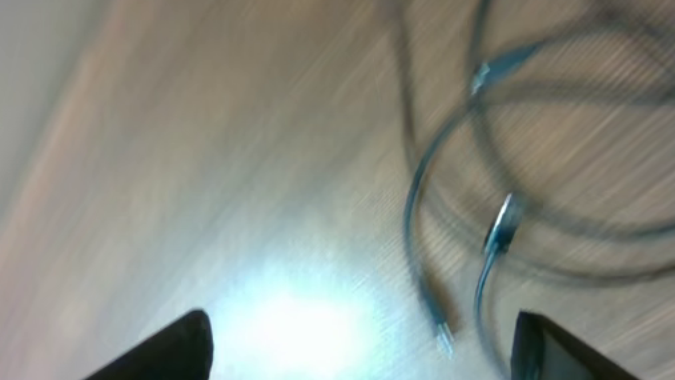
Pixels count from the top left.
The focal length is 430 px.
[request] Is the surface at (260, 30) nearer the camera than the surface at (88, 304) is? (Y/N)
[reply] Y
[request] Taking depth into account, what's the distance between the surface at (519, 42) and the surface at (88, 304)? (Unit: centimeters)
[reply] about 47 cm
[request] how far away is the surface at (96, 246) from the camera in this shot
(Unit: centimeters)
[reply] about 45 cm
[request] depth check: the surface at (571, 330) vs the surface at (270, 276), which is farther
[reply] the surface at (270, 276)
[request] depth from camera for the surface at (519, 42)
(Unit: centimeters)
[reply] about 24 cm
